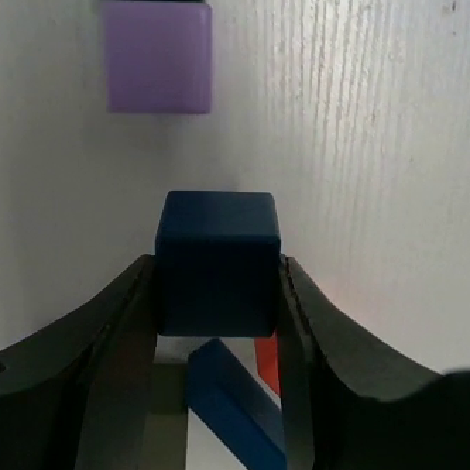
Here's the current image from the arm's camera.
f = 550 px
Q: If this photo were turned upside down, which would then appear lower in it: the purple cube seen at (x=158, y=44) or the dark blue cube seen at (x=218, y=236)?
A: the purple cube
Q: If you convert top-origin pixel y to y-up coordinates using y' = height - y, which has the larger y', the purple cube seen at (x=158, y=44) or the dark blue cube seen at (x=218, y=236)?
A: the purple cube
